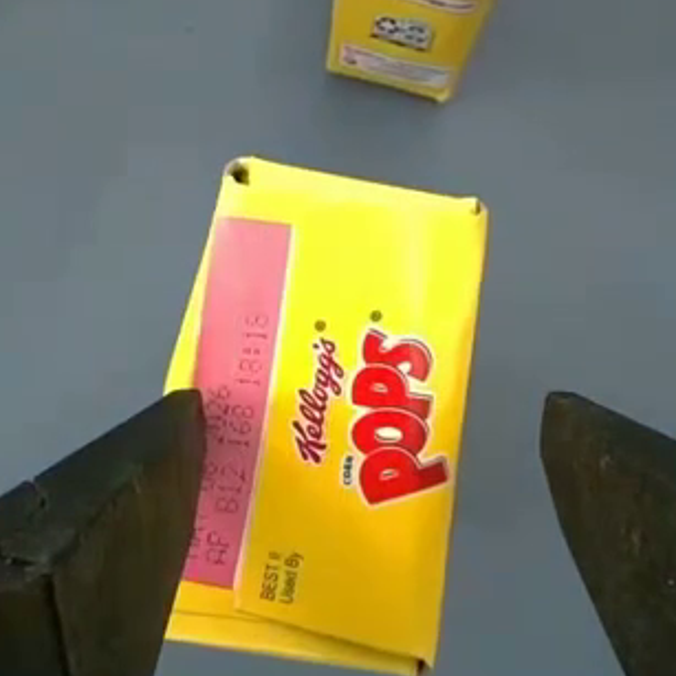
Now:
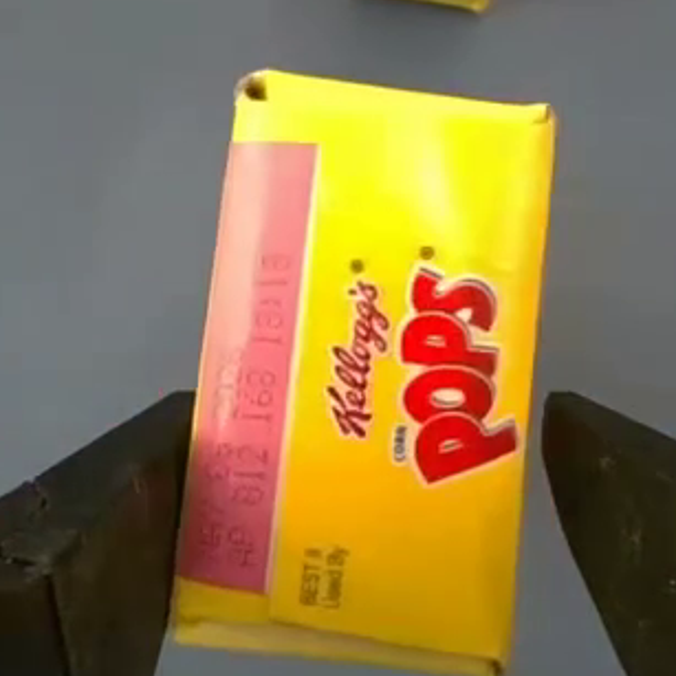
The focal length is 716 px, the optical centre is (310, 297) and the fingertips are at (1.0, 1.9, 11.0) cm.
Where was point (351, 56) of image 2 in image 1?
[324, 133]
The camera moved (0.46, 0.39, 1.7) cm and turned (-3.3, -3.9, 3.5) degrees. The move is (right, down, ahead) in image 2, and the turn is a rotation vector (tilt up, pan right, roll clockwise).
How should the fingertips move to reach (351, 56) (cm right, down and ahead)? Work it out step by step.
Same point in image 1: (324, 133)
Lens distortion: small
With the camera's turn undone = (324, 133) rotated by (3.3, 3.9, -3.5) degrees = (362, 86)
Parallax in y = 86 - 56 = 30 px
Pixels from centre = 86 - 297 = -211 px
Depth = (focal length · move down - pixels from centre · move ahead) / parallax = (716 · 0.39 - (-211) · 1.7) / 30 = (279.24 - (-358.7)) / 30 = 637.94 / 30 = 21.3 cm
Right of the camera = (x - centre x) · depth / focal length = (351 - 310) · 21.3 / 716 = 1.2 cm
Down from the camera = (y - centre y) · depth / focal length = (56 - 297) · 21.3 / 716 = -7.2 cm
From the fingertips = (right, down, depth) - fingertips = (1.2, -7.2, 21.3) - (1.0, 1.9, 11.0) = (0.2, -9.1, 10.3) cm
Is that point where the fingertips would close? no
